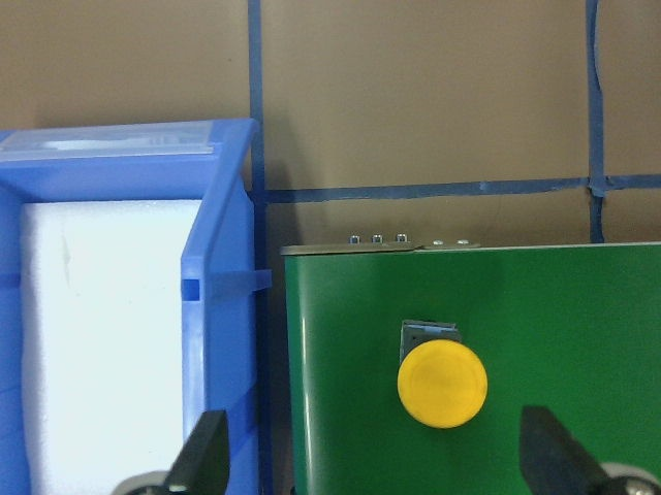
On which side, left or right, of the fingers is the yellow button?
right
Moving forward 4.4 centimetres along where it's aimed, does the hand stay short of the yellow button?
yes
